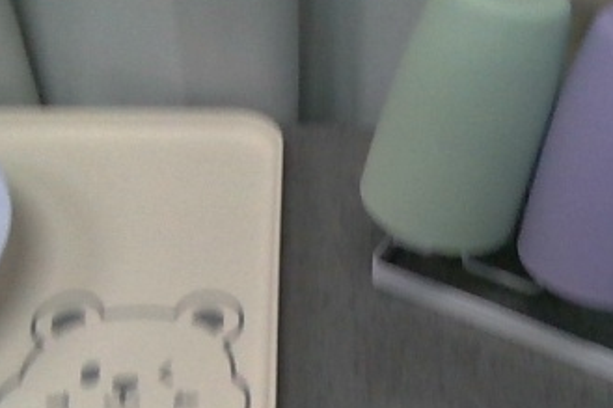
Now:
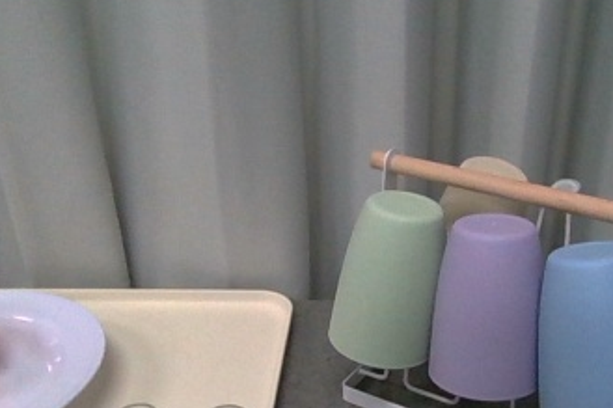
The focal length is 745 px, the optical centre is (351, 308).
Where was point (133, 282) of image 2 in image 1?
[43, 97]
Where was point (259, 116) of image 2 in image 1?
out of view
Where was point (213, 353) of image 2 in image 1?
[174, 209]
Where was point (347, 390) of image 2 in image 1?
[378, 267]
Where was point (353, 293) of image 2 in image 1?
[408, 134]
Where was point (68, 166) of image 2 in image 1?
out of view
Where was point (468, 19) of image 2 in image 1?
out of view
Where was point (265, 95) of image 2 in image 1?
out of view
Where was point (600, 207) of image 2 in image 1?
out of view
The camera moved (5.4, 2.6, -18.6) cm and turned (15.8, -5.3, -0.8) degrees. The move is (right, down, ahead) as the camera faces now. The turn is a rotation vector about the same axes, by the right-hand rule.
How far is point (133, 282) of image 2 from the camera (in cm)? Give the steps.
In image 1: (43, 97)
Lens distortion: small
With the camera's turn undone = (43, 97) rotated by (-15.8, 5.3, 0.8) degrees = (132, 308)
Shift in y = 308 - 282 = 26 px
Pixels from centre = 308 - 308 = 0 px
Depth = (focal length * move down - pixels from centre * move ahead) / shift = (745 * 2.6 - 0 * (-18.6)) / 26 = (1937 - 0) / 26 = 1937 / 26 = 74.5 cm
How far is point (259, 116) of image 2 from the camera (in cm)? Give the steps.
In image 1: out of view, so can't triangulate
Depth: about 63.5 cm
